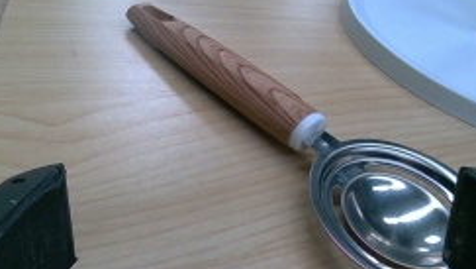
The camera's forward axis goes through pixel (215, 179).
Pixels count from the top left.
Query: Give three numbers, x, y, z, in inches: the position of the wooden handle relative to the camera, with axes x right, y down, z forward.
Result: [0.4, -1.7, 7.2]
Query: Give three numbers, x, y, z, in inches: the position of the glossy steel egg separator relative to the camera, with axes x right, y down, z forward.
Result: [2.4, 0.1, 6.2]
